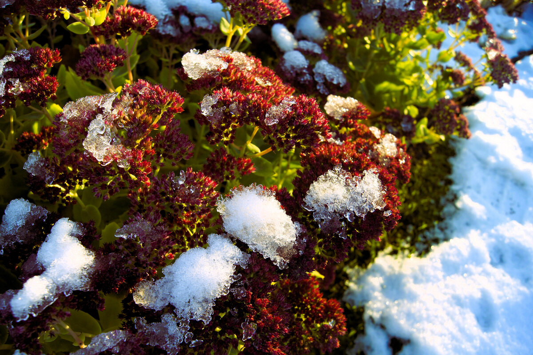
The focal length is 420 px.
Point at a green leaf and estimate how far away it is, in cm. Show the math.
Position in the image: (79, 87)
Edges: (65, 80), (101, 94)
Span in the image = √((101 − 65)² + (94 − 80)²) = 39 px
Physical span ≈ 3.3 cm
Depth = focal length × physical span ÷ span in the image = 420 × 3.3 ÷ 39 = 35.5 cm
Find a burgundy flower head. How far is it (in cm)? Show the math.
Position in the image: (126, 23)
Edges: (94, 29), (155, 17)
Span in the image = √((155 − 94)² + (29 − 17)²) = 62 px
Physical span ≈ 4.8 cm
Depth = focal length × physical span ÷ span in the image = 420 × 4.8 ÷ 62 = 32.5 cm
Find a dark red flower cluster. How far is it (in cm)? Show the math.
Position in the image: (114, 141)
Edges: (29, 181), (181, 109)
Span in the image = √((181 − 29)² + (181 − 109)²) = 168 px
Physical span ≈ 11.1 cm
Depth = focal length × physical span ÷ span in the image = 420 × 11.1 ÷ 168 = 27.8 cm
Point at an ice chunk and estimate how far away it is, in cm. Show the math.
Position in the image: (194, 280)
Edges: (147, 307), (240, 251)
Span in the image = √((240 − 147)² + (307 − 251)²) = 109 px
Physical span ≈ 6.8 cm
Depth = focal length × physical span ÷ span in the image = 420 × 6.8 ÷ 109 = 26.2 cm
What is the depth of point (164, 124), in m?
0.30
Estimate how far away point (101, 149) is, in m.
0.26
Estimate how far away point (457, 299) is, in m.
0.42
